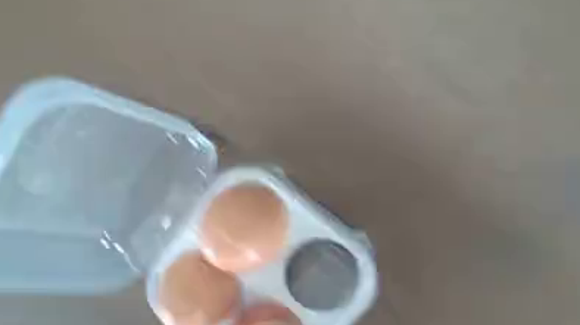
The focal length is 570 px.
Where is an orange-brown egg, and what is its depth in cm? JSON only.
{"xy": [199, 296], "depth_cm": 28.9}
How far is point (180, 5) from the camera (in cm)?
31.0
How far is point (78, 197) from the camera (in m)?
0.284
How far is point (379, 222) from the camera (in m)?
0.318
